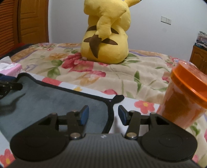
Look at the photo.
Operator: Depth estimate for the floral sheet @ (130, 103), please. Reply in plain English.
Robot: That's 0.218 meters.
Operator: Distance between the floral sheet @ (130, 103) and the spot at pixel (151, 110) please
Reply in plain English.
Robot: roughly 0.054 meters
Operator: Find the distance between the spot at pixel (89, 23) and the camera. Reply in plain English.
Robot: Maybe 0.416 meters.
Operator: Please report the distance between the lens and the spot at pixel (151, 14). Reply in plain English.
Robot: Depth: 0.954 meters.
